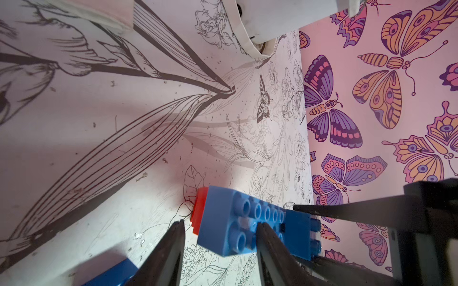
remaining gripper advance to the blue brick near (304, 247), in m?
About 0.016 meters
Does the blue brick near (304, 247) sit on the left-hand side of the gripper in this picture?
No
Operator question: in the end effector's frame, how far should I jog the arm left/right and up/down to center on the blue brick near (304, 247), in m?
0.066 meters right, 0.041 meters down
